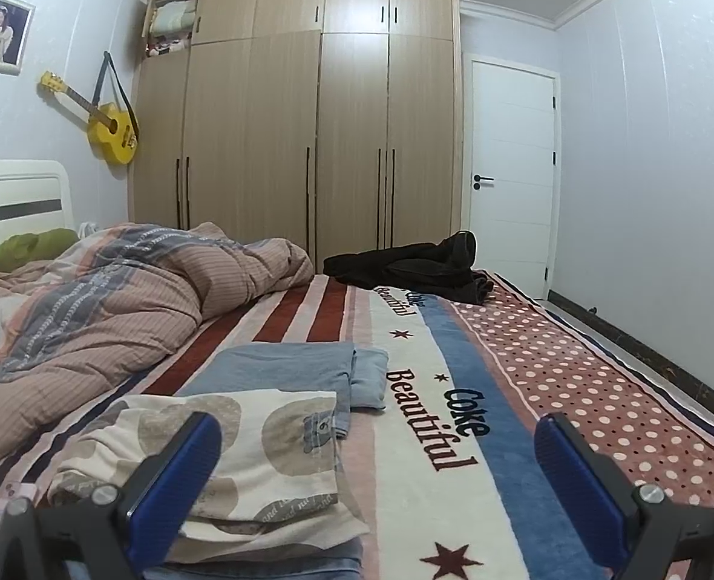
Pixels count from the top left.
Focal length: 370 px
Query: In this picture, how far from the camera is the spot at column 429, row 81? Measure in m. Leave out the unit.
Result: 1.98
Query: please estimate depth for the door at pixel column 509, row 178
Measure in m. Leave out the unit.
Result: 2.69
Query: I want to know how far the door at pixel column 509, row 178 is from the wardrobe at pixel column 321, row 111. Measure in m. Leave out the unit.
Result: 1.58
Query: Could you estimate how far the wardrobe at pixel column 321, row 111 is from the camera? Measure in m. Leave out the unit.
Result: 2.01
